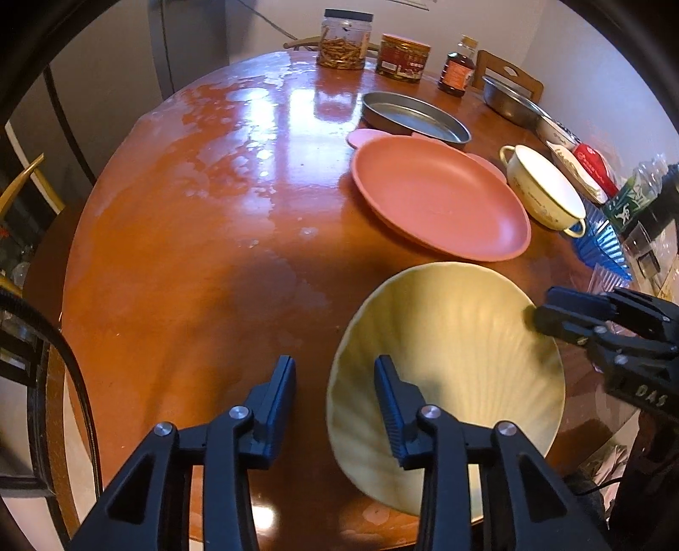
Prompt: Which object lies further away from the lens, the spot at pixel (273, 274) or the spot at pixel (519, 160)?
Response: The spot at pixel (519, 160).

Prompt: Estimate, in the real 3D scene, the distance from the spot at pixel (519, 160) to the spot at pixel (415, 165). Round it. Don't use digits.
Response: Twelve centimetres.

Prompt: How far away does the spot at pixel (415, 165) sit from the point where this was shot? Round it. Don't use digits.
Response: Twenty centimetres.

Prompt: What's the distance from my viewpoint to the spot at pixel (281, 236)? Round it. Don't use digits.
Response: Seventeen centimetres.

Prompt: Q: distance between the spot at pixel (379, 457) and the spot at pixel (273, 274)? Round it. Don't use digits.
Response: Twelve centimetres.

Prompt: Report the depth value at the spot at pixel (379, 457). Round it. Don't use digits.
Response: Ten centimetres.

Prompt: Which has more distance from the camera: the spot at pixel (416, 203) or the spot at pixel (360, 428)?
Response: The spot at pixel (416, 203).

